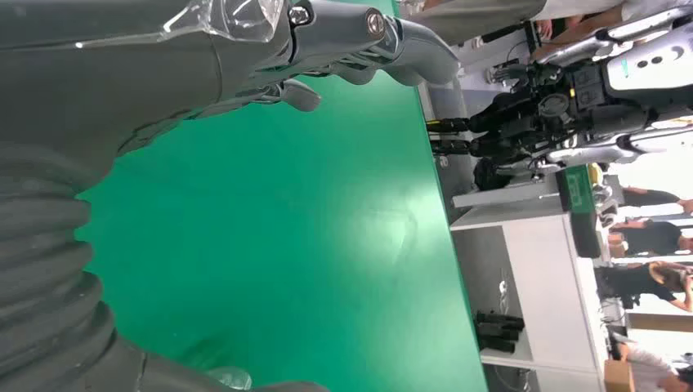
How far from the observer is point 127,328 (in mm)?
250
